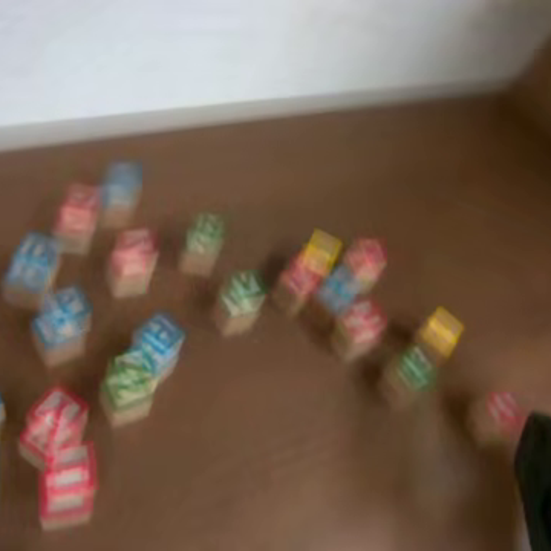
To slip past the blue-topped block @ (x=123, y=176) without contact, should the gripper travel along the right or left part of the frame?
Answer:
right
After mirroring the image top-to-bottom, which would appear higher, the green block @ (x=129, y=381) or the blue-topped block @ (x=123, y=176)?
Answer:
the green block
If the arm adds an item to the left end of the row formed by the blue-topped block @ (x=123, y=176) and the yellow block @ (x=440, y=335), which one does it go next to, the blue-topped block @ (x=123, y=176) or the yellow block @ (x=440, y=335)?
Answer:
the blue-topped block
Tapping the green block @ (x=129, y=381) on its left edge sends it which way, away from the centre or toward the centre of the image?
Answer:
toward the centre
